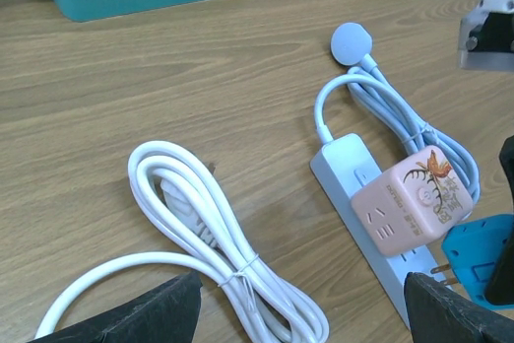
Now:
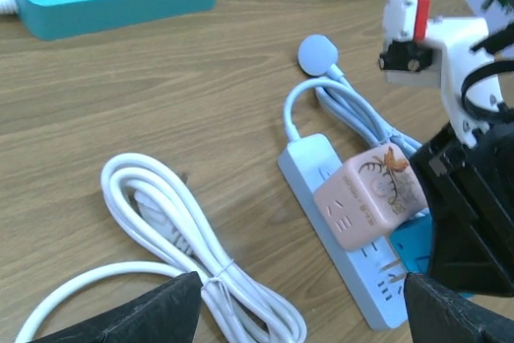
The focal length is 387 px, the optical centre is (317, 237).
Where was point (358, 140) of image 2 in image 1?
[389, 134]
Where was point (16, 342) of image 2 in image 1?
[39, 329]
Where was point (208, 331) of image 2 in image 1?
[229, 326]
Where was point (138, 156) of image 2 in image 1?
[165, 144]
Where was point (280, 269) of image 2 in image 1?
[304, 265]
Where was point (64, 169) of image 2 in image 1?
[91, 154]
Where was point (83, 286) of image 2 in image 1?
[106, 274]
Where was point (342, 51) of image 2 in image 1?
[376, 41]
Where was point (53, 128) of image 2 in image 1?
[82, 112]
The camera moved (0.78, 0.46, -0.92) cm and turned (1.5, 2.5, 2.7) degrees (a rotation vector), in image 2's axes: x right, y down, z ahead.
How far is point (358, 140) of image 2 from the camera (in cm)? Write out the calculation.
Same point in image 1: (389, 134)
Lens distortion: small
Without the rotation = (389, 134) rotated by (-1.5, -2.5, -2.7) degrees = (367, 143)
Shift in x = 367 - 358 = 9 px, too small to triangulate
Depth by eye: about 39.6 cm
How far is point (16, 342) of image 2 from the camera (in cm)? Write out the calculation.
Same point in image 1: (39, 329)
Lens distortion: too large to triangulate
Depth by eye: about 20.6 cm
